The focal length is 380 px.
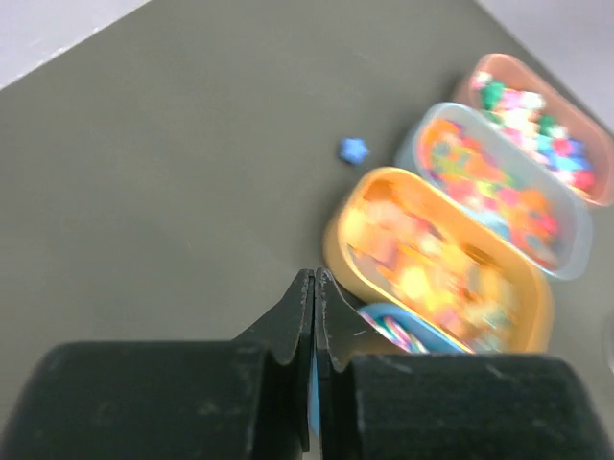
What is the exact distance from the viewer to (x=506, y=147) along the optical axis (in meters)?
0.36

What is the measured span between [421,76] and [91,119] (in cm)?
31.9

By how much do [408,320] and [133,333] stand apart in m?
0.19

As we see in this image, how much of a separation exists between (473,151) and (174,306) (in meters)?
0.30

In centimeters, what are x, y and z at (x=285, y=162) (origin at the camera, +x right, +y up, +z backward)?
(-2.2, 5.7, -31.6)

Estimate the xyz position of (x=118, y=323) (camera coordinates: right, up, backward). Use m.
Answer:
(-0.126, -0.061, -0.243)

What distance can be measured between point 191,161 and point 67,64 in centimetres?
11.6

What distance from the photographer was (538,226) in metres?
0.37

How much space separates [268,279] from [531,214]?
27.4 centimetres

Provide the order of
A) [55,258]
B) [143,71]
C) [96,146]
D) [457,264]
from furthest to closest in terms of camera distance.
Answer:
[457,264] > [143,71] > [96,146] > [55,258]

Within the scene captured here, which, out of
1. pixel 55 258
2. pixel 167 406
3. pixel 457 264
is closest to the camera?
pixel 167 406

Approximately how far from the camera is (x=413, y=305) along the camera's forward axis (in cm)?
30.7

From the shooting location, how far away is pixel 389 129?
36.3 centimetres

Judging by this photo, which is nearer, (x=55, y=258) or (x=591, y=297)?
(x=55, y=258)

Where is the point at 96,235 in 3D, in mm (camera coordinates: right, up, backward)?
(-146, -3, -253)

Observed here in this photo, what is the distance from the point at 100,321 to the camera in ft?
0.79

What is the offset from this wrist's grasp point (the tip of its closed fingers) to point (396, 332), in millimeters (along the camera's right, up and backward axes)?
(61, -55, -125)

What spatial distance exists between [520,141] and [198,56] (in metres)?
0.33

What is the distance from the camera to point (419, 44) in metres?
0.41

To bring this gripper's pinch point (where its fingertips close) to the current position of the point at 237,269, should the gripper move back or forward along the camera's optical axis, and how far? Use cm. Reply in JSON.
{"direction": "forward", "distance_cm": 12.9}

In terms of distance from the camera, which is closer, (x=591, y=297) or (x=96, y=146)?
(x=96, y=146)

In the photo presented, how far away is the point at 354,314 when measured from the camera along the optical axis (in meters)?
0.10

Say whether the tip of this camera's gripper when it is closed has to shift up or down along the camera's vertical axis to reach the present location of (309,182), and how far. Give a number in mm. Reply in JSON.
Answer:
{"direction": "up", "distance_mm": 60}

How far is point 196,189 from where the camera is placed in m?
0.28

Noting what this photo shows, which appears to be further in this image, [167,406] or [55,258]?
[55,258]

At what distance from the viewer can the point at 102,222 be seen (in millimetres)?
256

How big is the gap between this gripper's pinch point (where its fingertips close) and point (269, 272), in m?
0.14
